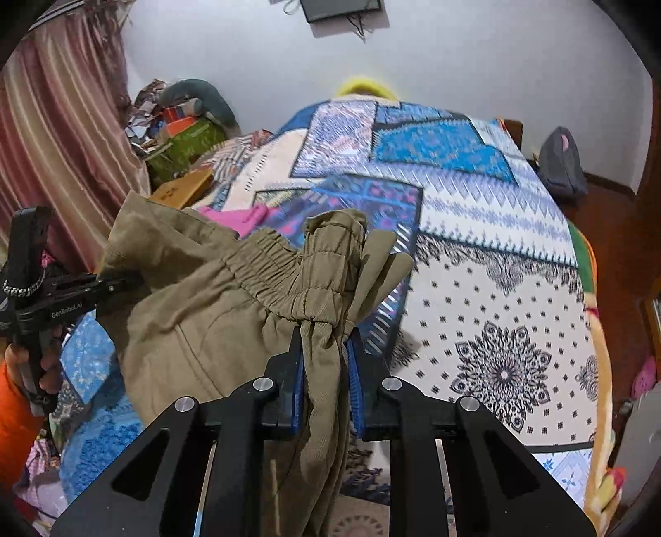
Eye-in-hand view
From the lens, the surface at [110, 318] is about 18.4 centimeters away.
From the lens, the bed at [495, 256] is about 24.0 centimeters away.
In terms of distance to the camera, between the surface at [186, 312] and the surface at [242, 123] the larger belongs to the surface at [242, 123].
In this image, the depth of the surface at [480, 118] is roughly 103.6 centimeters.
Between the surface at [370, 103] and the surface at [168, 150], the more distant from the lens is the surface at [168, 150].
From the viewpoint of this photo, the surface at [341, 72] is 109.4 centimeters away.
